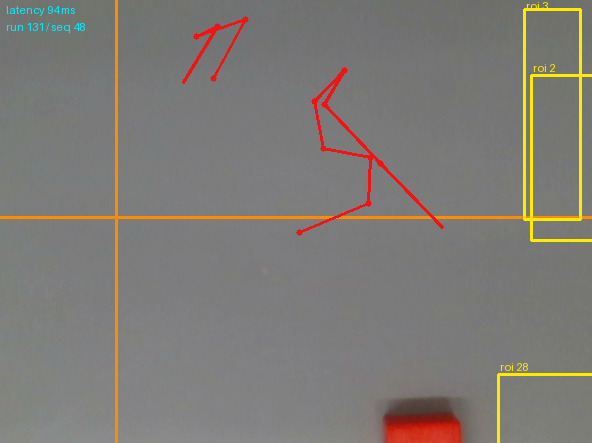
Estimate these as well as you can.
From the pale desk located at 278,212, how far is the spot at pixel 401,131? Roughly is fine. Approximately 4 in.
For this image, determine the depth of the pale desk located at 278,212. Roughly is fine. I'd estimate 19 in.
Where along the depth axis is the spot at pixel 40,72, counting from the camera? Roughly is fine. It's roughly 19 in from the lens.
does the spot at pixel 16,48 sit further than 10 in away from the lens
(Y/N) Y.
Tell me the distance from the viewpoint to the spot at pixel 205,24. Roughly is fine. The camera is 19 in from the spot at pixel 205,24.
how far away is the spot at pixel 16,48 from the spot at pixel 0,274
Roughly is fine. approx 5 in
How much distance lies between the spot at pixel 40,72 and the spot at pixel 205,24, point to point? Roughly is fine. 4 in or so.
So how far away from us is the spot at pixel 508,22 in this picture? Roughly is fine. The spot at pixel 508,22 sits about 19 in away.
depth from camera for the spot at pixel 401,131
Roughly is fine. Its depth is about 19 in.
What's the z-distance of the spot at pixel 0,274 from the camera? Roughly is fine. The depth is 19 in.
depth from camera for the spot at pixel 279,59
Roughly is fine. I'd estimate 19 in.
